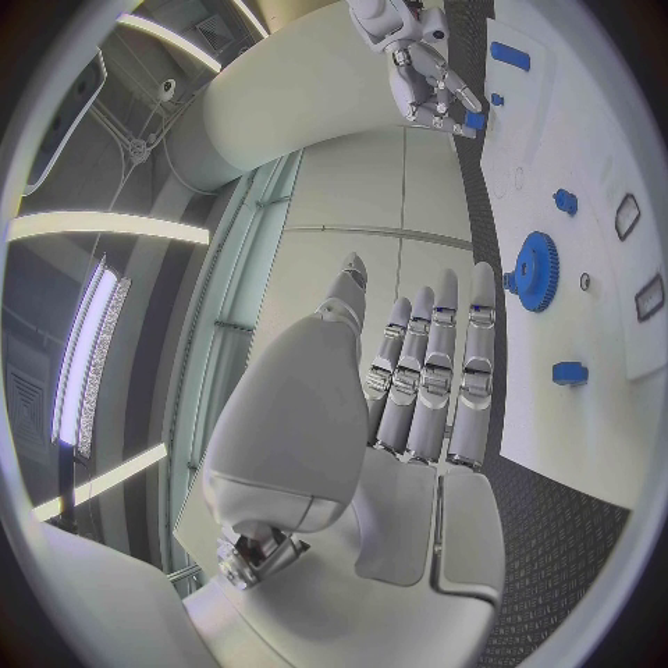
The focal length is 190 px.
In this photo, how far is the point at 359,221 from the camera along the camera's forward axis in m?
1.03

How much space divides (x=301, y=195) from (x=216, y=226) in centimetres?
89.7

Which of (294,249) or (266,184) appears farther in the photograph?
(266,184)

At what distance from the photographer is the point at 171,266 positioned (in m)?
1.29

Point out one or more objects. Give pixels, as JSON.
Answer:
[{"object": "blue gear", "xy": [535, 272]}]

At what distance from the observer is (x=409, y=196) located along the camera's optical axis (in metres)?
0.95

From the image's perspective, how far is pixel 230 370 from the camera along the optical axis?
1.55 meters

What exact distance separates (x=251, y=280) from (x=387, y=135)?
1.54m

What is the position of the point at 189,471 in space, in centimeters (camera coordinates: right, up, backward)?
(-152.8, -110.6, -141.3)

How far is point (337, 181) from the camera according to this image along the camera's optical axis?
1.12 metres

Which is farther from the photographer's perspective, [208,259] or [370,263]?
[208,259]

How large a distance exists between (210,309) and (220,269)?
0.33 metres

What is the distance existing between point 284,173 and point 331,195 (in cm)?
119.0

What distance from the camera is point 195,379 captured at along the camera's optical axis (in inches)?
58.54

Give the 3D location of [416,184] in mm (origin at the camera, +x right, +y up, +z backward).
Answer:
(489, 756, -941)

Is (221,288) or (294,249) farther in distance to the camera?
(221,288)

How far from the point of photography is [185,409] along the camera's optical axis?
55.18 inches

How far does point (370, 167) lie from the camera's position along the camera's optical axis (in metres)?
1.05
